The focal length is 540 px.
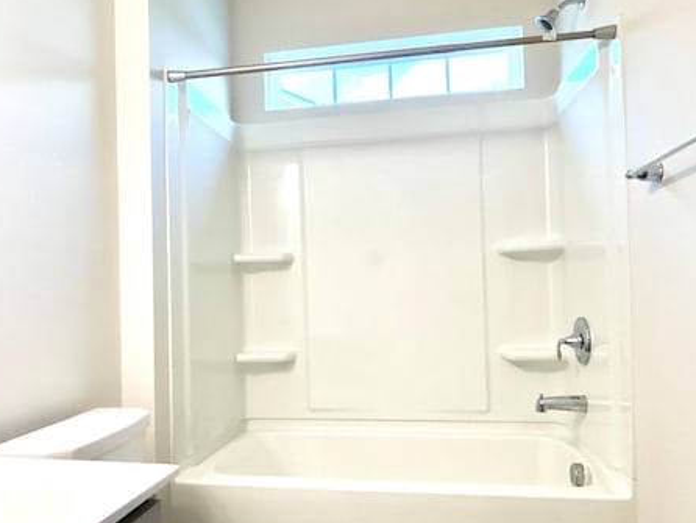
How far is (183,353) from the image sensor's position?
6.33 feet

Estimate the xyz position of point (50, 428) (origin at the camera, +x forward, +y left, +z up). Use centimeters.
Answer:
(129, 74, -42)

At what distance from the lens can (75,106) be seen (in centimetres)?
160

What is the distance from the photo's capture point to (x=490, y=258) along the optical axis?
7.96 feet

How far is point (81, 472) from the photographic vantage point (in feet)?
2.83

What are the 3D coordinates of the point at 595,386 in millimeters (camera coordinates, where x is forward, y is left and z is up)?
(1923, -877, -447)

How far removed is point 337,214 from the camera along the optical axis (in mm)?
2545

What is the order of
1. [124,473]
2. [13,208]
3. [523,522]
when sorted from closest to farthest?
[124,473]
[13,208]
[523,522]

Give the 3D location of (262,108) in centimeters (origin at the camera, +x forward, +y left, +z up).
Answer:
(266, 42, 74)

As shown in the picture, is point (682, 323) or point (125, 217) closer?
point (682, 323)

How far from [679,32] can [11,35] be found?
1636 millimetres

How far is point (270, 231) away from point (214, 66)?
0.78 meters

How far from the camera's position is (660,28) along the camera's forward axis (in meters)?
1.45

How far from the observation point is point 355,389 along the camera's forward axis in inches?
97.5

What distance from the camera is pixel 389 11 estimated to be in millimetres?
2617

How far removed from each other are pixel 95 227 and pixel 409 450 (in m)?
1.56

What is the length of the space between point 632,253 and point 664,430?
1.67ft

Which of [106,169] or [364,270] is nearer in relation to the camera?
[106,169]

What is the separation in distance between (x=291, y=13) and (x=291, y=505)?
7.28 ft

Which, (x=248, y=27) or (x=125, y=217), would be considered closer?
(x=125, y=217)

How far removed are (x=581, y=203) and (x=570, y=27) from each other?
0.73 metres

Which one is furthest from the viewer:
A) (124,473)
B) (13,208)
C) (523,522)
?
(523,522)

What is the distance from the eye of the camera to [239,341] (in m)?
2.53
